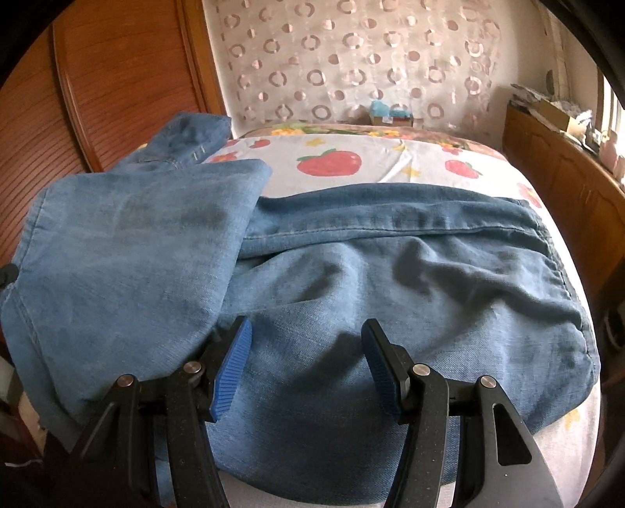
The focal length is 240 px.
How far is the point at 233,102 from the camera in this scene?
71.27 inches

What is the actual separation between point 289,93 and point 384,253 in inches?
80.34

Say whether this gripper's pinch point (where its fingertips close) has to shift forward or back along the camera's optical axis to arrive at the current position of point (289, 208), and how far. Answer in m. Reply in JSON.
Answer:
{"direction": "forward", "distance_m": 0.049}

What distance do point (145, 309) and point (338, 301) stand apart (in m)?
0.106

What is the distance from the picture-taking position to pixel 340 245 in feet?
0.492

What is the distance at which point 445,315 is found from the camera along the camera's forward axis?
113 mm

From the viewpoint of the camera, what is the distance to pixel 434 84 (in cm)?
124.7

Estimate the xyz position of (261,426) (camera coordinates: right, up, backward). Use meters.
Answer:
(-0.019, -0.073, -0.086)

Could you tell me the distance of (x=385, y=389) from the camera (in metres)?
0.074

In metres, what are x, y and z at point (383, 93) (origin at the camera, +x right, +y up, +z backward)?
(0.602, 1.273, -1.469)

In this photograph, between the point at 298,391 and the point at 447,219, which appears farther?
the point at 447,219

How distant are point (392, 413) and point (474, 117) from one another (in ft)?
6.919

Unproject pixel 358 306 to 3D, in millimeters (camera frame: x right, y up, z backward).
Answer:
(28, -25, -124)

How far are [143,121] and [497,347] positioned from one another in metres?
1.156

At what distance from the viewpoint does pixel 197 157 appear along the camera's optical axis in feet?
1.051

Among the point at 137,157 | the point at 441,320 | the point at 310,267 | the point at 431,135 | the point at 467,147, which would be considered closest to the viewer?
the point at 441,320

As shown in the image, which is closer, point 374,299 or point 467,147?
point 374,299

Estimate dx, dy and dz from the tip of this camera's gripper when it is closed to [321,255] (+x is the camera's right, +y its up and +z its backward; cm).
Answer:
(0.9, 3.8, -1.4)

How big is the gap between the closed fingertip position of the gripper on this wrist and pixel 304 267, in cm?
3.3

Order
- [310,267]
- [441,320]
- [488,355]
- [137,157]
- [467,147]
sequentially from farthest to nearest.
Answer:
[467,147] > [137,157] > [310,267] > [441,320] > [488,355]

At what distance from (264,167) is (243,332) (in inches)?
5.00

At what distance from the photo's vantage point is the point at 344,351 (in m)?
0.105

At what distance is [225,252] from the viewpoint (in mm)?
129

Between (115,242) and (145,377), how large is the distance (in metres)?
0.127

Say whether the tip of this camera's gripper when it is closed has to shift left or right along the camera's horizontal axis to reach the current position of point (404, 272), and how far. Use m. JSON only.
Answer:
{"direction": "right", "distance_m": 0.060}

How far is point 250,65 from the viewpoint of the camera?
150.3cm
